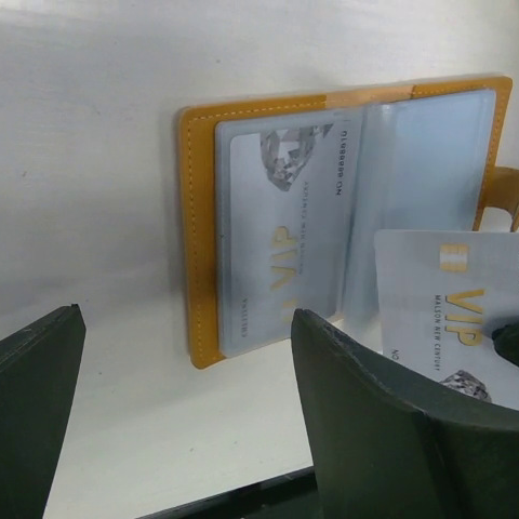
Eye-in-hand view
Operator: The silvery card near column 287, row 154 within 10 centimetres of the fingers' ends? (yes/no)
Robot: yes
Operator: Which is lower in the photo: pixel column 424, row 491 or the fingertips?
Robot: pixel column 424, row 491
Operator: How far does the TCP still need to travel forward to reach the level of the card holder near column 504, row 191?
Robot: around 9.0 centimetres
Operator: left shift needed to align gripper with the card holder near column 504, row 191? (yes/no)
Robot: no
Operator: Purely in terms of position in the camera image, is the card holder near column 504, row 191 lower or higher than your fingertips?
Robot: higher
